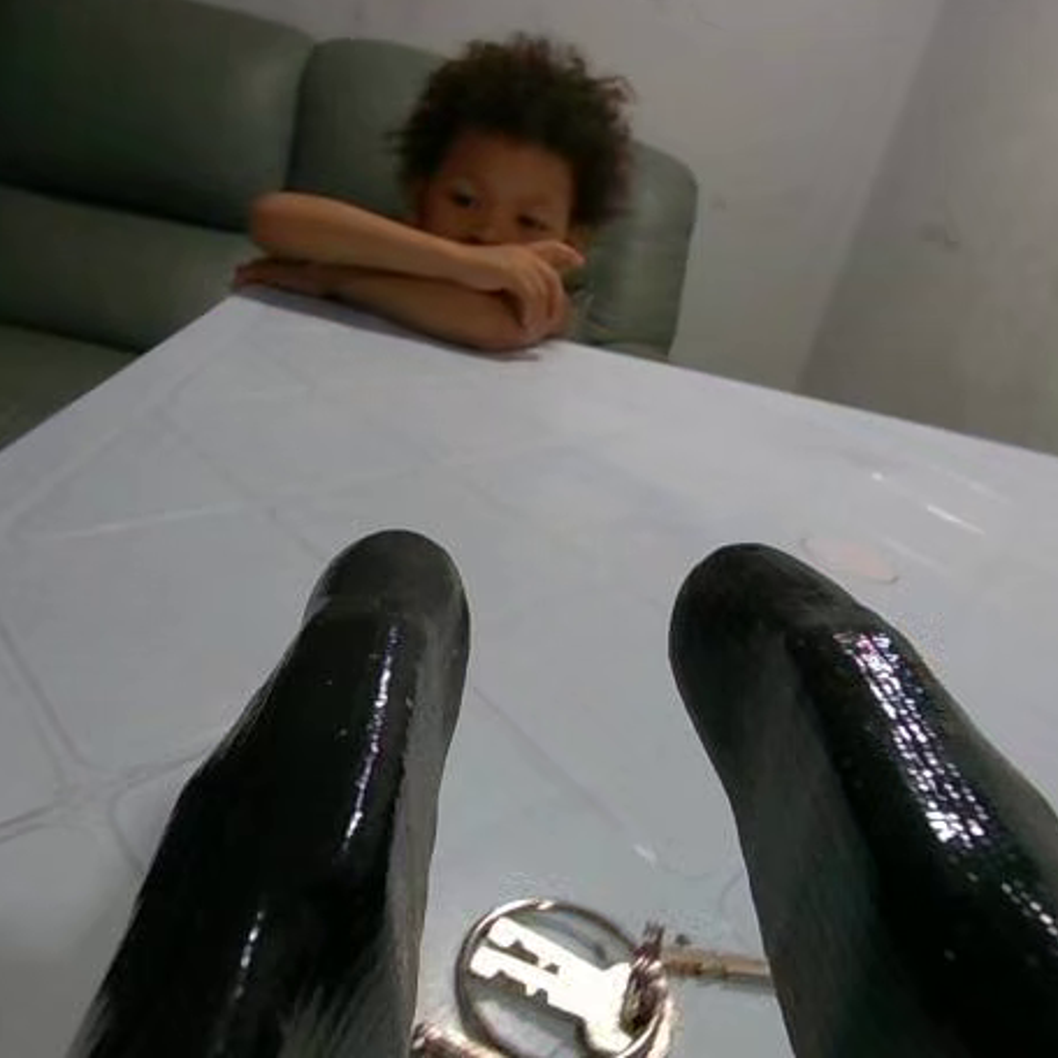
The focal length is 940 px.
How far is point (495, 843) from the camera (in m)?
0.234
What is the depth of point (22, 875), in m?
0.192
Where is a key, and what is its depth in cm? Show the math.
Position in the image: (588, 994)
Endpoints: (489, 928), (622, 1014)
Size in the image = √((622 − 489)² + (1014 − 928)²) = 158 px
Actual size ≈ 3.3 cm
Depth = focal length × actual size ÷ size in the image = 940 × 3.3 ÷ 158 = 19.6 cm
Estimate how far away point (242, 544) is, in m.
0.347
